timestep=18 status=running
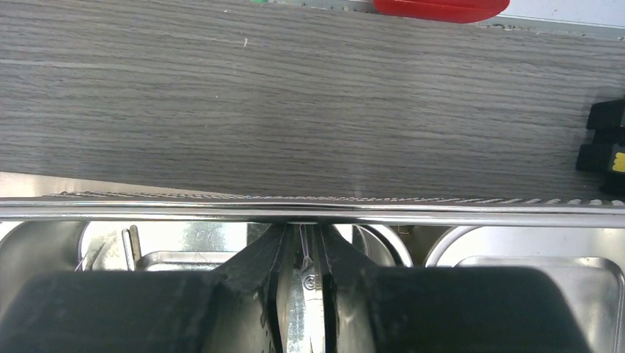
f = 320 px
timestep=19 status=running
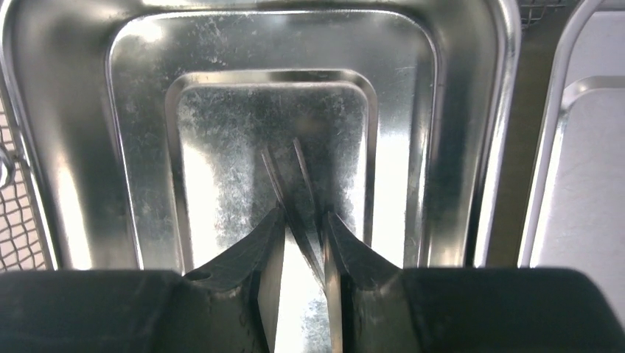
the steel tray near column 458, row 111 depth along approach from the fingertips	21 mm
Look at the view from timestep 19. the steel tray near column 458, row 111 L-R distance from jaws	63 mm right
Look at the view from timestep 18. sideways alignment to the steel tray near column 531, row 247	116 mm right
